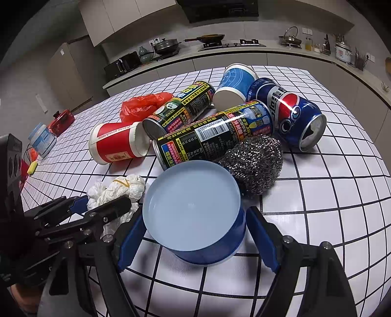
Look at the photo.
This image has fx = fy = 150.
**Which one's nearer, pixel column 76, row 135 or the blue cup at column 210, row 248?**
blue cup at column 210, row 248

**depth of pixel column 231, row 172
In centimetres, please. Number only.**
11.4

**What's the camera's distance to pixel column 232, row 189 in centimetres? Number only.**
9.4

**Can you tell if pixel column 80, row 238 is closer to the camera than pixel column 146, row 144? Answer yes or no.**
yes

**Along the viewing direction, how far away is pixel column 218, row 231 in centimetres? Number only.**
8.0

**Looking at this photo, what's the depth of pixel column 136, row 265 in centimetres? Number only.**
11.1

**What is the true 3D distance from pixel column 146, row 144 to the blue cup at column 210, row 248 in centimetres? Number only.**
17.2

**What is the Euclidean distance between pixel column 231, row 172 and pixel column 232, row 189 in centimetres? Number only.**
2.3

